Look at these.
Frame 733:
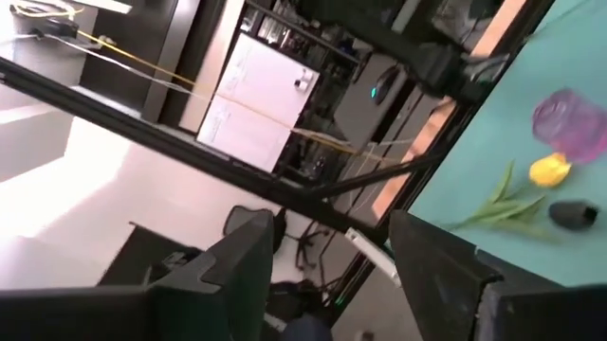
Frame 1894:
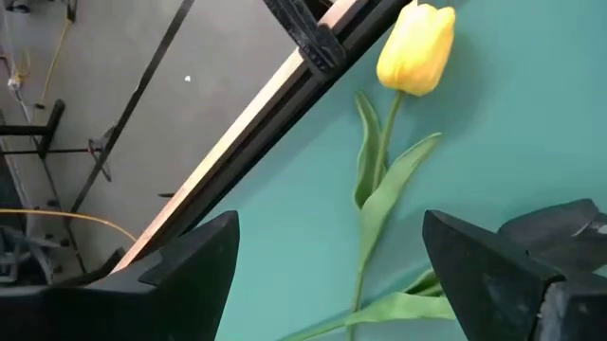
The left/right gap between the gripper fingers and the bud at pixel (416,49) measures 4.3 centimeters to the right.
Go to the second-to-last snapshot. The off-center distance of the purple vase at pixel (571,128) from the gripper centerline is 29.5 centimeters to the right.
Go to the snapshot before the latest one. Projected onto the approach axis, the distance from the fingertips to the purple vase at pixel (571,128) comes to 25.4 centimeters.
